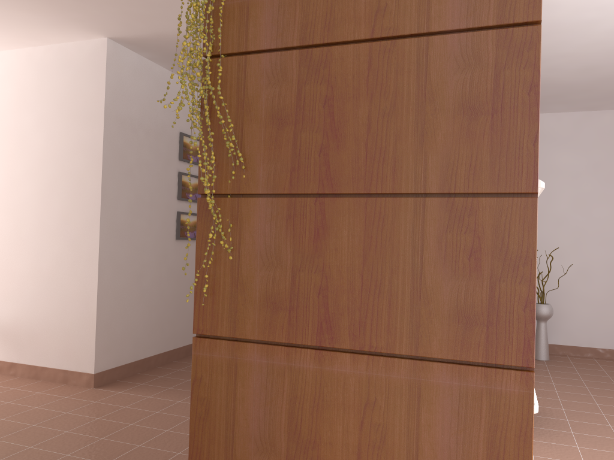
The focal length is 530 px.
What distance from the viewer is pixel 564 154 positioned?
18.0 ft

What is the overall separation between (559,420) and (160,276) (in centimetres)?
314

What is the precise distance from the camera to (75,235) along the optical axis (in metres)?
3.85

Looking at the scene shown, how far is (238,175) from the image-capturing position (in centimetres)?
148

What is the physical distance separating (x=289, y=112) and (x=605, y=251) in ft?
16.3

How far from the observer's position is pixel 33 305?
3964 millimetres

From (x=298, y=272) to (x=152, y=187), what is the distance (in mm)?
3202

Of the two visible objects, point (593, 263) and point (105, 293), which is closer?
point (105, 293)

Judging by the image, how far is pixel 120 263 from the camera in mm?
3988

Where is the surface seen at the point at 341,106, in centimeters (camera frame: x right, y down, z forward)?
(9, -32, 139)

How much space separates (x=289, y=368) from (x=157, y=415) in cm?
212

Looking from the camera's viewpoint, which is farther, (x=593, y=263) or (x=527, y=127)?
(x=593, y=263)

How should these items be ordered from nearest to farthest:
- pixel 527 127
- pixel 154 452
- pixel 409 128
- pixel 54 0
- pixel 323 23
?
pixel 527 127 → pixel 409 128 → pixel 323 23 → pixel 154 452 → pixel 54 0

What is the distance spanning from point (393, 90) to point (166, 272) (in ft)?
11.7

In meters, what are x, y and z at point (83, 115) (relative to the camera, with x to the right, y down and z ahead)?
(-1.62, -0.83, 3.86)

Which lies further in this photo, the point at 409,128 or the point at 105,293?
the point at 105,293

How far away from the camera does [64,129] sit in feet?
12.8

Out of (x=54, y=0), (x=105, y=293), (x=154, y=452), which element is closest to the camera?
(x=154, y=452)

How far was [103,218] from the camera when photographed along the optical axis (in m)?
3.81

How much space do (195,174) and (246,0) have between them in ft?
11.6

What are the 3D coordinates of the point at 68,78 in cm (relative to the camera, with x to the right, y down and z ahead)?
(-176, -112, 392)

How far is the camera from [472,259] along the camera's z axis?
126cm

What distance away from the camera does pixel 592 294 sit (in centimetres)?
536
